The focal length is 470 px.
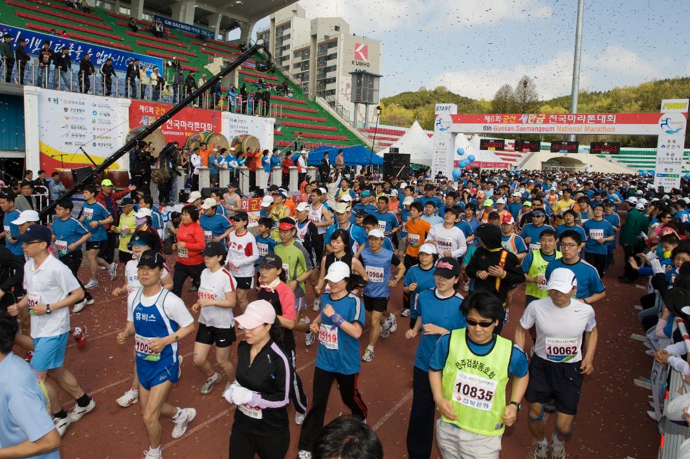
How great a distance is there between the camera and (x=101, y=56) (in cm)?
1805

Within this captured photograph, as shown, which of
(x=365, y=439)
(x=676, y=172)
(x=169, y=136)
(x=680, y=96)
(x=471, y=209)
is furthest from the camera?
(x=680, y=96)

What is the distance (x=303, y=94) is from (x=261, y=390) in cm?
3477

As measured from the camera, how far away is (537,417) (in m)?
4.11

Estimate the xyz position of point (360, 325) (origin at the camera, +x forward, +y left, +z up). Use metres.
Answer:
(4.14, -0.13, -0.85)

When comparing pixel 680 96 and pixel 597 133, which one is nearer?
pixel 597 133

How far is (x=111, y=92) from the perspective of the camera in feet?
55.9

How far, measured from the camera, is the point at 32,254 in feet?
14.3

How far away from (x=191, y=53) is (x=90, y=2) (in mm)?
6352

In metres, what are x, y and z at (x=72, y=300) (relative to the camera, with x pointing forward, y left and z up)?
(4.34, 2.56, -0.67)

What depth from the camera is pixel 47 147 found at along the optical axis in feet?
48.8

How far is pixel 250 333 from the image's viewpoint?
3.06 m

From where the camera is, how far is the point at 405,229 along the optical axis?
27.8 ft

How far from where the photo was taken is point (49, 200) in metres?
12.2

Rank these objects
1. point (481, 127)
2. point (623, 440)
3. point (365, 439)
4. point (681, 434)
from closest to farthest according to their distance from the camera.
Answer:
point (365, 439) → point (681, 434) → point (623, 440) → point (481, 127)

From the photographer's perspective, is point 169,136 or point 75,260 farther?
point 169,136

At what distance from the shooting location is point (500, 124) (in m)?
26.2

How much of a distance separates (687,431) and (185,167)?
50.0 feet

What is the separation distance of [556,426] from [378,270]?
2.81 metres

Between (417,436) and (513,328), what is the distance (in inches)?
173

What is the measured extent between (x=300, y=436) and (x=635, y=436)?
3.48 meters

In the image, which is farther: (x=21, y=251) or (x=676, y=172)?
(x=676, y=172)

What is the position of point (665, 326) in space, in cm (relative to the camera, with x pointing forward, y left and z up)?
(507, -342, -103)
